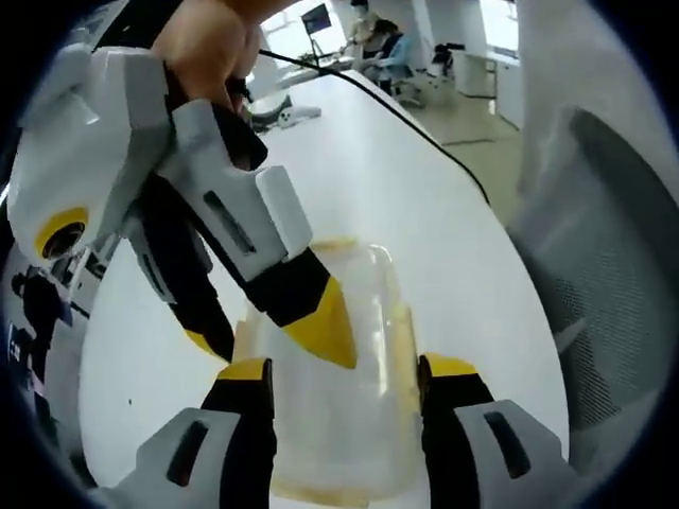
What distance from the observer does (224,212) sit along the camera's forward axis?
6.8cm

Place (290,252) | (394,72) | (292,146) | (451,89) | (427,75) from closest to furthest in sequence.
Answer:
(290,252)
(292,146)
(394,72)
(451,89)
(427,75)

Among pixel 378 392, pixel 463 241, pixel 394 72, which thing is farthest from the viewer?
pixel 394 72

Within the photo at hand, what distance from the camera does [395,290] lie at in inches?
8.30

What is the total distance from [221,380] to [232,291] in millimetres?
209

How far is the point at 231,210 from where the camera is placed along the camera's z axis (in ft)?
0.216

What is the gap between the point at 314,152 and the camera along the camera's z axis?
16.69 inches

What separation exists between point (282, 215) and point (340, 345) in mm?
60

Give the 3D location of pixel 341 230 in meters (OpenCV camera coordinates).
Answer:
(-0.005, -0.030, 0.273)

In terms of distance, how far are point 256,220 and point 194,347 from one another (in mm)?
261

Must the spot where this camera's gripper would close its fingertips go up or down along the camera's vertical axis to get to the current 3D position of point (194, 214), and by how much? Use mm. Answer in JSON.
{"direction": "up", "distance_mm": 65}

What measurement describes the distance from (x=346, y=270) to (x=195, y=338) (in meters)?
0.161

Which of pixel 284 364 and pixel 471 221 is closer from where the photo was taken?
pixel 284 364

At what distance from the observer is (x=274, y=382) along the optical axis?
0.182 metres

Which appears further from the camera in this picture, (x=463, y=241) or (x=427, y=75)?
(x=427, y=75)

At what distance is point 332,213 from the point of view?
0.296 metres

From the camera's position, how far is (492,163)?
57.93 inches

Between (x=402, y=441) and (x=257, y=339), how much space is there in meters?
0.172

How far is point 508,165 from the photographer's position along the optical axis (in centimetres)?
141.9

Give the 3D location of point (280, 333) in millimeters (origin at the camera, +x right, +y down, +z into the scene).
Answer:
(-66, 79, 212)

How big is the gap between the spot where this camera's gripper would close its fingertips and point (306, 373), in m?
0.088

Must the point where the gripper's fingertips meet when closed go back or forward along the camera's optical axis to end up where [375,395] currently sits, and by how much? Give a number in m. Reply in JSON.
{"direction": "forward", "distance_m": 0.034}

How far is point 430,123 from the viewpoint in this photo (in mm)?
2045

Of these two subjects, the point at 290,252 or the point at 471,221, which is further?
the point at 471,221

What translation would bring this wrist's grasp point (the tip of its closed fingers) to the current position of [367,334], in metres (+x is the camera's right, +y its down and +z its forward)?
(0.022, 0.020, 0.067)

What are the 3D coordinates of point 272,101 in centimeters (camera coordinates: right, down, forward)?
(-41.2, -86.7, 99.9)

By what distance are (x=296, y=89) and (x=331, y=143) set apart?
104.2 centimetres
